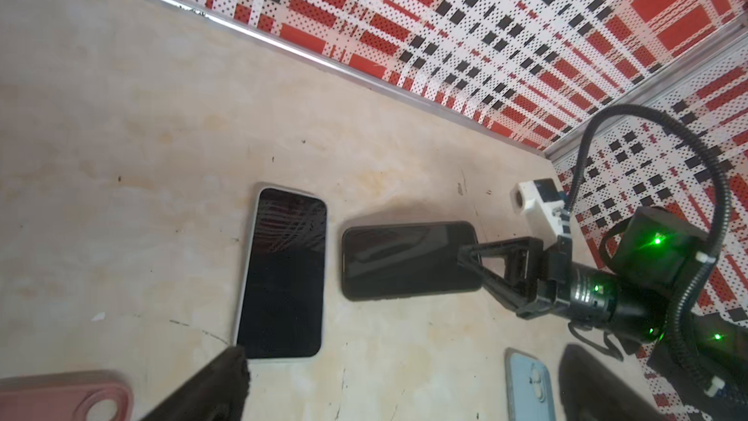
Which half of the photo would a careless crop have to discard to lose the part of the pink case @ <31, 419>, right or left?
left

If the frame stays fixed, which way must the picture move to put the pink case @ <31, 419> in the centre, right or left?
right

